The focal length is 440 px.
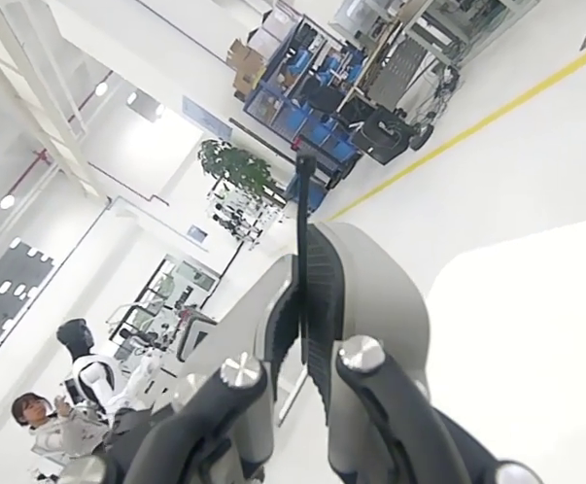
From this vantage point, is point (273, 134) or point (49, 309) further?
point (49, 309)

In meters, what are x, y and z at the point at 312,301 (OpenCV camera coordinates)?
(0.005, 0.016, 0.119)

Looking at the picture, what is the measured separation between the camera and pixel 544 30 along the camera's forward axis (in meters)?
2.67

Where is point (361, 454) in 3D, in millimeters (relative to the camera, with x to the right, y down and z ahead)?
(14, 43, 87)

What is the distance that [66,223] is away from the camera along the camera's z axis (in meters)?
6.58

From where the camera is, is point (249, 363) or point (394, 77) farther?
point (394, 77)

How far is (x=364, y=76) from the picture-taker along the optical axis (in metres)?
4.03

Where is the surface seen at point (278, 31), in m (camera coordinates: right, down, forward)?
(-0.155, -2.305, 4.792)

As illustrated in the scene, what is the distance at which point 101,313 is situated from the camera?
6448 millimetres

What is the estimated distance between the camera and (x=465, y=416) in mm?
465

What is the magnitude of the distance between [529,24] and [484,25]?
794 millimetres

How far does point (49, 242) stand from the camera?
6.48m

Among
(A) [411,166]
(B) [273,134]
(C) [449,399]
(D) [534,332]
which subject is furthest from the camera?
(B) [273,134]

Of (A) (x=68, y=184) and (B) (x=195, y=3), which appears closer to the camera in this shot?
(B) (x=195, y=3)

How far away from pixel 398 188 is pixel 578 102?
163.5 cm

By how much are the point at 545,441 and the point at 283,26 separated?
5127 mm

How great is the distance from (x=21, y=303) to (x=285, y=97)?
15.703 feet

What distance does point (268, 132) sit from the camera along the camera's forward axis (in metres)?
4.89

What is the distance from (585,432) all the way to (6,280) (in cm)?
736.7

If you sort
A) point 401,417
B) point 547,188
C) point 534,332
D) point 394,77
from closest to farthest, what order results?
1. point 401,417
2. point 534,332
3. point 547,188
4. point 394,77

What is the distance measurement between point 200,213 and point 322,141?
7.778ft

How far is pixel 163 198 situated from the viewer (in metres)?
6.57

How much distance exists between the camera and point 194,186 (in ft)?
21.65
